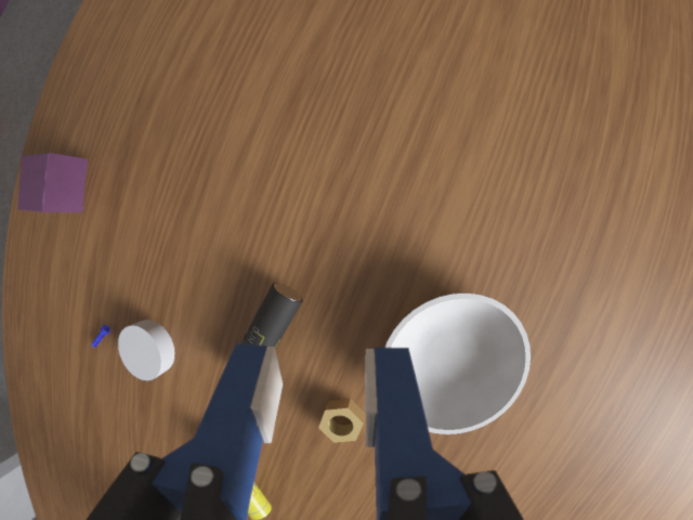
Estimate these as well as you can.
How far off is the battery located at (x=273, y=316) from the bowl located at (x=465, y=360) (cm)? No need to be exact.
12cm
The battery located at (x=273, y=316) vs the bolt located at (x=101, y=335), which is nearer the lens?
the battery
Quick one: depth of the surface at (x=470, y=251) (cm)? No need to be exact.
20cm
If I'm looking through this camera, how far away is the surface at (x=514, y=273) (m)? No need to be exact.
0.20m
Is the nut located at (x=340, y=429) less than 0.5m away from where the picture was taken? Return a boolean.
true
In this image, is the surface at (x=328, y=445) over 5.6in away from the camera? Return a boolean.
true
